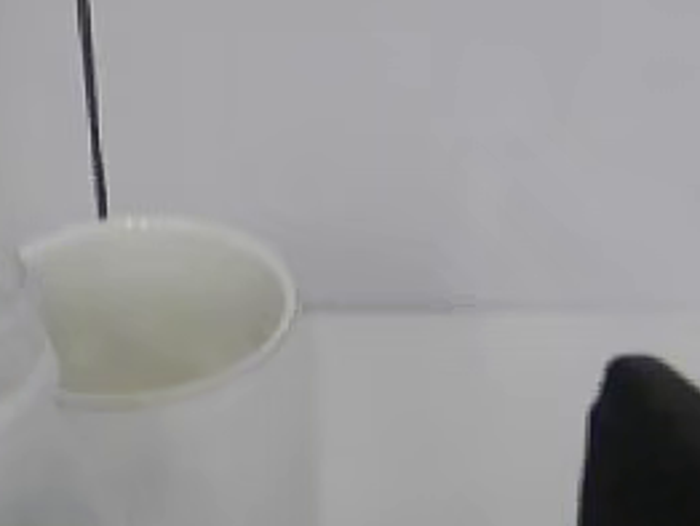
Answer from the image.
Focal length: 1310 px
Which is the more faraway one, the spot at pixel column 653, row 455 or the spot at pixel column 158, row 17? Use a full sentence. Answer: Checking the spot at pixel column 653, row 455 against the spot at pixel column 158, row 17, the farther from the camera turns out to be the spot at pixel column 158, row 17.
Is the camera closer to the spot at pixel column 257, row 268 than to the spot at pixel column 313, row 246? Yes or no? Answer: yes
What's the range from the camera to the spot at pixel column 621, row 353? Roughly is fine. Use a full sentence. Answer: The distance between the lens and the spot at pixel column 621, row 353 is 44 centimetres.
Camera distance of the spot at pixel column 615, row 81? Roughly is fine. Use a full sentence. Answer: The spot at pixel column 615, row 81 appears at a camera distance of 43 centimetres.
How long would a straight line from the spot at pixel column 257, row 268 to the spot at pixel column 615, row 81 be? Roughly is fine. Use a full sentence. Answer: The straight-line distance between the spot at pixel column 257, row 268 and the spot at pixel column 615, row 81 is 15 centimetres.
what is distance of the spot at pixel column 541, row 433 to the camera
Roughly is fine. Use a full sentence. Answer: The camera is separated from the spot at pixel column 541, row 433 by 40 centimetres.
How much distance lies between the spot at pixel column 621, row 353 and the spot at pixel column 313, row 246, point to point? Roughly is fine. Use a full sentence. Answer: Measured in 3D, the distance from the spot at pixel column 621, row 353 to the spot at pixel column 313, row 246 is 11 centimetres.
